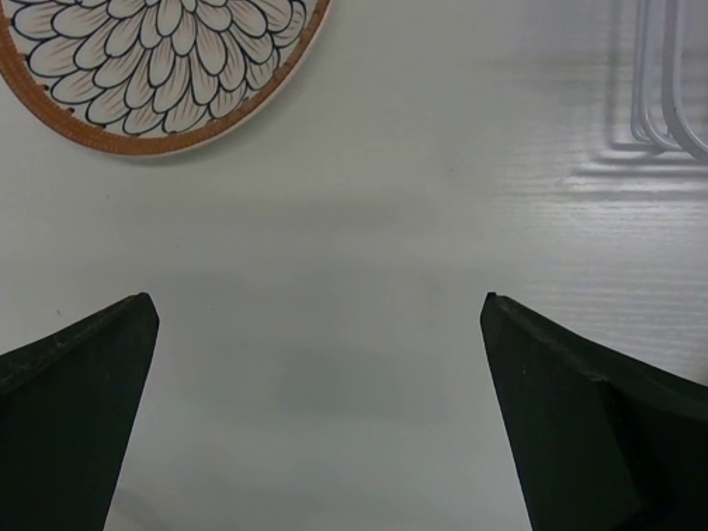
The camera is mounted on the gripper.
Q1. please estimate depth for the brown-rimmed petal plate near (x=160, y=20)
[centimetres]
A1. 28.5

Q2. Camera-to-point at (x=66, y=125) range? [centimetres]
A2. 27.3

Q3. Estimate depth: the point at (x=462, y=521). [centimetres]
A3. 28.4

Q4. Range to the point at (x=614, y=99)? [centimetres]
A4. 25.0

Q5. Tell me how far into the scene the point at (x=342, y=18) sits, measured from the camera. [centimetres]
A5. 27.3

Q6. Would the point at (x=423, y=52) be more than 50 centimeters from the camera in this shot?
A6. No.

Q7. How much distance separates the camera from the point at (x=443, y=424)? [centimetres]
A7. 28.2

